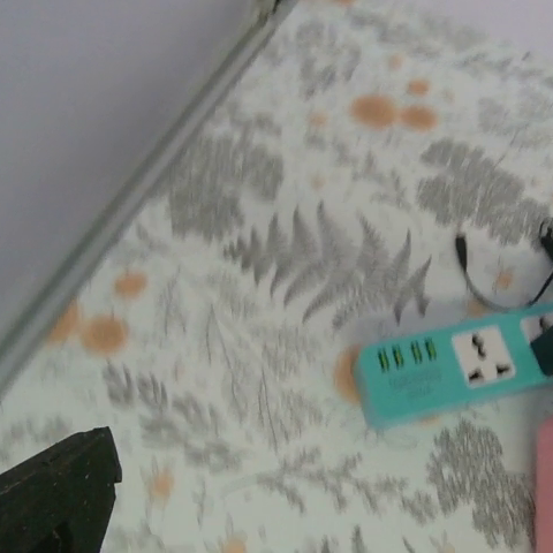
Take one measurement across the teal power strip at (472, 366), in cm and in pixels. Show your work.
Real size ≈ 5.0 cm
Edge pixels: (462, 322), (481, 399)
Size in the image = sqrt((481 - 462)^2 + (399 - 322)^2) = 79 px
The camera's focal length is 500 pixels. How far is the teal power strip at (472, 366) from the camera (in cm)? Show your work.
Depth = focal length * real size / size in the image = 500 * 5.0 / 79 = 31.6 cm
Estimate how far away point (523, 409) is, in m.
0.334
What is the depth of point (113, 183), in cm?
39.3
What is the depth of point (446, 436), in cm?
32.2
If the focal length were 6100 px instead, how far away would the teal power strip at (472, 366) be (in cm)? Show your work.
Depth = focal length * real size / size in the image = 6100 * 5.0 / 79 = 386.1 cm
